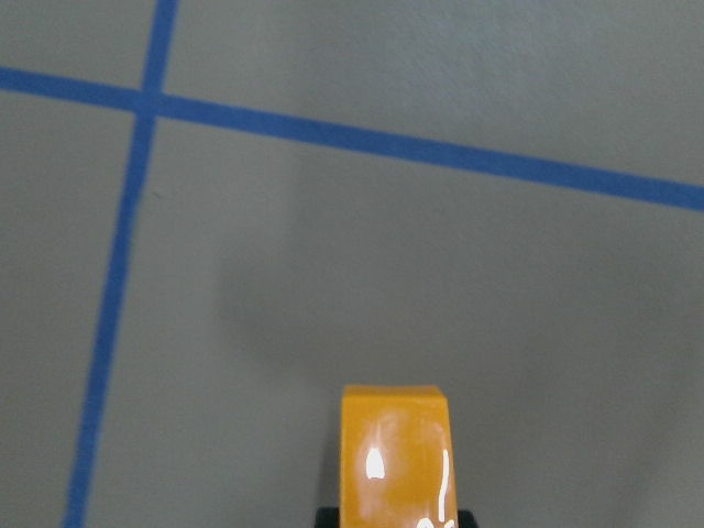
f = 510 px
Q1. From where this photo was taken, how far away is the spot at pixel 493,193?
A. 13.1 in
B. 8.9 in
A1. B. 8.9 in

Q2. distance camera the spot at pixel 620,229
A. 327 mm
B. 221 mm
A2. B. 221 mm

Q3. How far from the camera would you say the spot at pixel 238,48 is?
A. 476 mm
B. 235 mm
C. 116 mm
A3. B. 235 mm

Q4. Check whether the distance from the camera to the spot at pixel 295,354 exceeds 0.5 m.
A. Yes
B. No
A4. B. No

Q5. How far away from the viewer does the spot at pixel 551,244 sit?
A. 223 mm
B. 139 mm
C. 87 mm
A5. A. 223 mm

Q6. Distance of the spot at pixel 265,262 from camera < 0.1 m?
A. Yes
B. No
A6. B. No

